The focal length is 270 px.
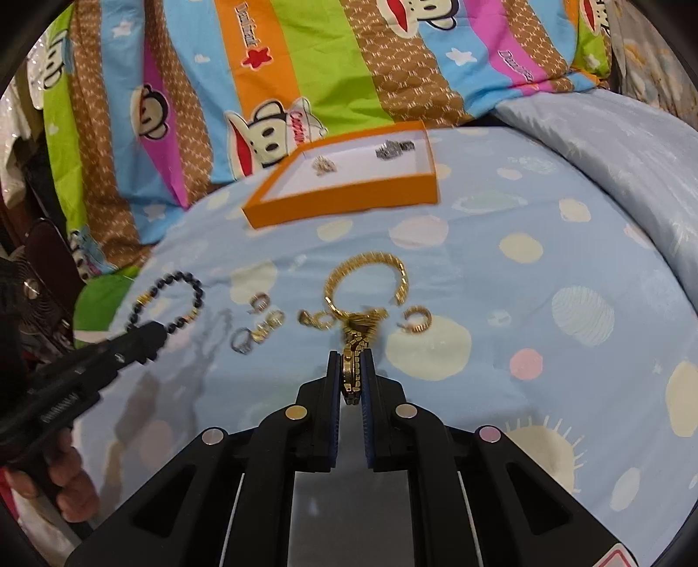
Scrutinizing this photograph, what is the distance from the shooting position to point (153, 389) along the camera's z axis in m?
0.186

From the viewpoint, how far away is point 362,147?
0.385 meters

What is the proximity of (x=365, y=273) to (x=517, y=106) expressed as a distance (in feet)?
1.336

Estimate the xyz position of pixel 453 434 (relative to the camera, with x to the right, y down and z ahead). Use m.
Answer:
(0.032, 0.044, 0.072)

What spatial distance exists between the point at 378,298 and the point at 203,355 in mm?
148

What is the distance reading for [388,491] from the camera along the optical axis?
0.336ft

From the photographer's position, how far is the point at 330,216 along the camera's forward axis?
0.264m

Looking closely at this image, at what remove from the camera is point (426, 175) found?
21.3 centimetres

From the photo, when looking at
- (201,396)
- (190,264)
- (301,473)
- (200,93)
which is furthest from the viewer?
(200,93)

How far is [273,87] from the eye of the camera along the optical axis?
429mm

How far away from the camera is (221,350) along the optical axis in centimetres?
19.3

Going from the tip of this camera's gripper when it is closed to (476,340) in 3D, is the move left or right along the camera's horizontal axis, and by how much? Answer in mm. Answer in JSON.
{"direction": "right", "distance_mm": 70}

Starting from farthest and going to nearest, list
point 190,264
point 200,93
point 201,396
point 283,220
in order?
point 200,93 → point 190,264 → point 283,220 → point 201,396

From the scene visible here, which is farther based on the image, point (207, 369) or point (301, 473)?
point (207, 369)

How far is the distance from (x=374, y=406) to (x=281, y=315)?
0.130 meters

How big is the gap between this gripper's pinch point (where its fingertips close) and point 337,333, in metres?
0.045

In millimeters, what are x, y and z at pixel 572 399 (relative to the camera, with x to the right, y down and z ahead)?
(115, 55, 97)

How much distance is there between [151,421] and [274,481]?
0.654 ft

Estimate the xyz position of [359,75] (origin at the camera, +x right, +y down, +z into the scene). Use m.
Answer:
(0.017, -0.425, 0.401)

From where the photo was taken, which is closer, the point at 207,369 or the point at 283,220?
the point at 207,369

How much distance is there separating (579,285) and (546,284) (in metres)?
0.027

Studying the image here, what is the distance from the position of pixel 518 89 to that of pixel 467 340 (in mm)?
532

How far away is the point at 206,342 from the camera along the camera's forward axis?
0.204m

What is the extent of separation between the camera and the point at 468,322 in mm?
148

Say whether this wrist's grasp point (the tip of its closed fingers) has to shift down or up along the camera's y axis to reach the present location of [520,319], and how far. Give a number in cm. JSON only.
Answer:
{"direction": "up", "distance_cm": 2.1}

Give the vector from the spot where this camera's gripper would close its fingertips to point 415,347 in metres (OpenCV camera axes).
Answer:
(0.036, -0.006, 0.020)

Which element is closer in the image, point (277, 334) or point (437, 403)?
point (437, 403)
